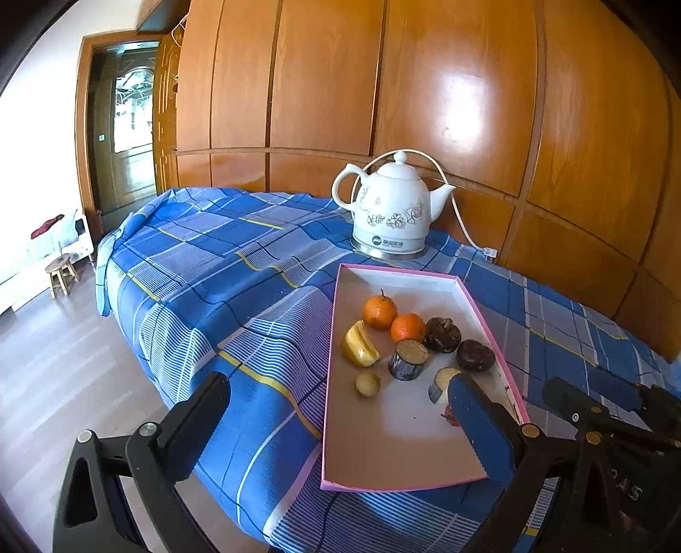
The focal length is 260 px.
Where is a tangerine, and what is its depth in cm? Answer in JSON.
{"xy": [410, 325], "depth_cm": 26.6}
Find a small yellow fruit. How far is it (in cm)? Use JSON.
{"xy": [358, 348], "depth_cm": 24.9}
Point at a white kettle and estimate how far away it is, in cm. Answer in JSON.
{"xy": [393, 210], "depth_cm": 42.0}
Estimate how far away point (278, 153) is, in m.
0.734
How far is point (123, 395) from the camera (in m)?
0.733
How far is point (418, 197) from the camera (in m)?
0.418
